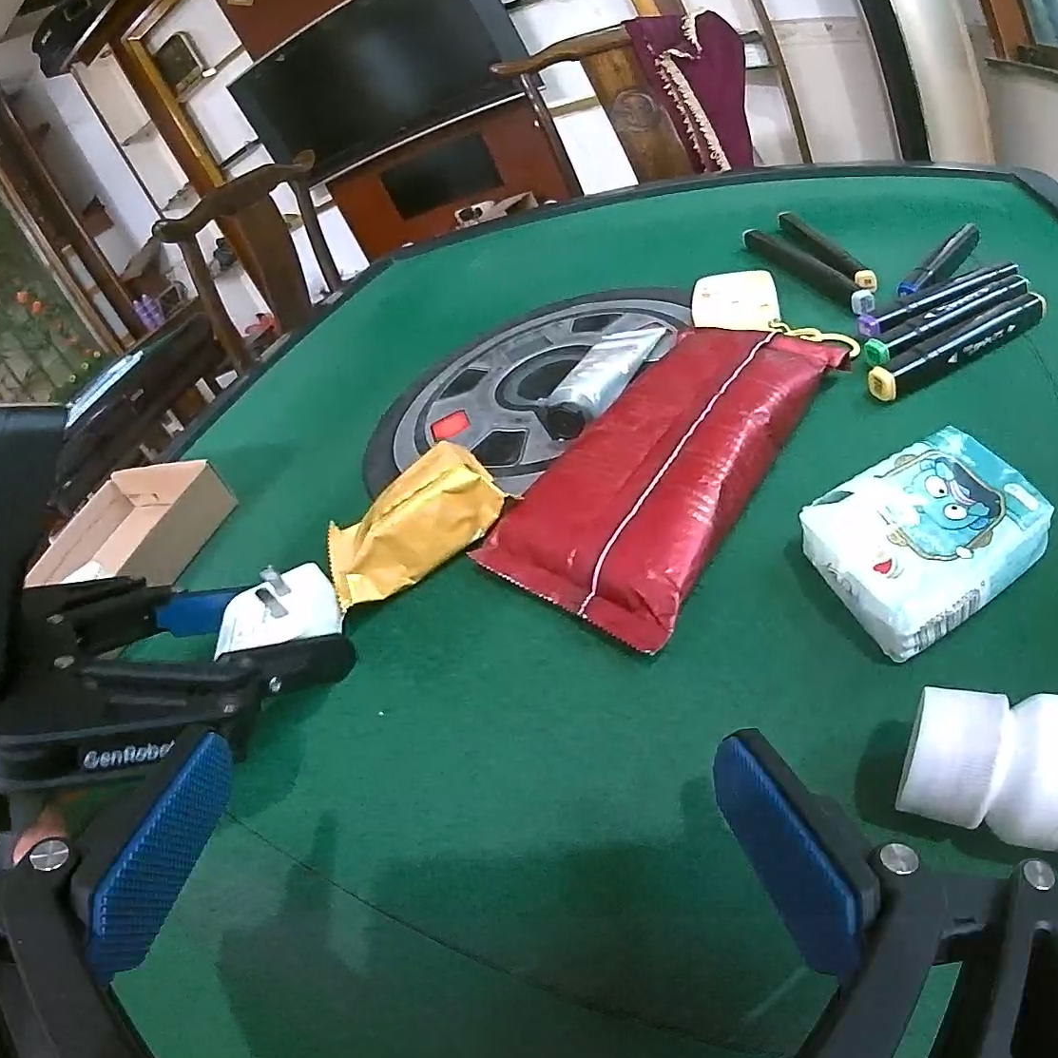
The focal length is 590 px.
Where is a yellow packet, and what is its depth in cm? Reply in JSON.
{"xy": [445, 499], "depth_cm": 21.9}
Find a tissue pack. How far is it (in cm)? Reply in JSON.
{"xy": [920, 537], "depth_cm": 13.1}
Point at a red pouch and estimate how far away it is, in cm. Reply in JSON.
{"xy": [614, 533], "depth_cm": 18.3}
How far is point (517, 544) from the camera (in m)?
0.208
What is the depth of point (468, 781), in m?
0.165
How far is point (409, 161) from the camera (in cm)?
203.0
